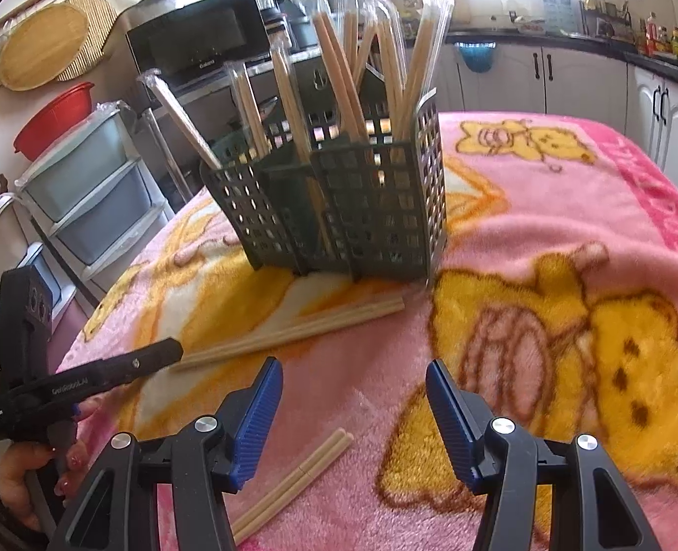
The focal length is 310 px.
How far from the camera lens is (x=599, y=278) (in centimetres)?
15.7

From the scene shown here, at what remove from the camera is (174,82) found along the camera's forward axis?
62.7 centimetres

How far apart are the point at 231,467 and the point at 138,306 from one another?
33.7 cm

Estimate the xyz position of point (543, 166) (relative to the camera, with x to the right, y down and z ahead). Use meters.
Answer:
(0.239, -0.132, 0.285)

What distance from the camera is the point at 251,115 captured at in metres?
0.245

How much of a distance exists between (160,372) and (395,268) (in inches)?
8.43

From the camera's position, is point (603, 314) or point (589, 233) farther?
point (589, 233)

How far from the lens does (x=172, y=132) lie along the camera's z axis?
976 millimetres

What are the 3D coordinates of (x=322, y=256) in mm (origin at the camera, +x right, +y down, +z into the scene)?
(-13, -15, 240)

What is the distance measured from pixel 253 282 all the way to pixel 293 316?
0.069m

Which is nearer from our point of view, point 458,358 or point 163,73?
point 458,358

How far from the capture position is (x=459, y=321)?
17.9 centimetres

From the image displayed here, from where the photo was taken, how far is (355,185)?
0.175 metres

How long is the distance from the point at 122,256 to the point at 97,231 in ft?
0.333

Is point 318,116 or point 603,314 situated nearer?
point 603,314

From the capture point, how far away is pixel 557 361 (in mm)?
136

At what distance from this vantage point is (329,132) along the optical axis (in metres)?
0.230

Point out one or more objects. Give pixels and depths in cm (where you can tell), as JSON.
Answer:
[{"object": "red basin", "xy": [53, 117]}, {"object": "black microwave", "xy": [202, 43]}, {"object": "dark green slotted utensil holder", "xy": [346, 202], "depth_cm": 18.8}]
